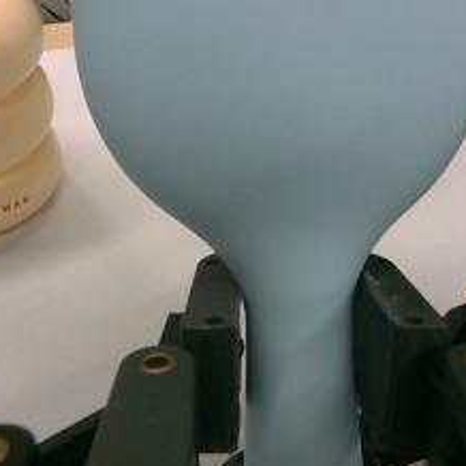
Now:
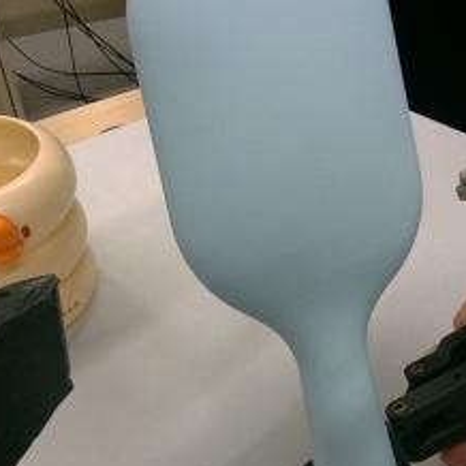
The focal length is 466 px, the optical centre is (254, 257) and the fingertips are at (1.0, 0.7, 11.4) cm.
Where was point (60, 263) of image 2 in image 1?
[11, 143]
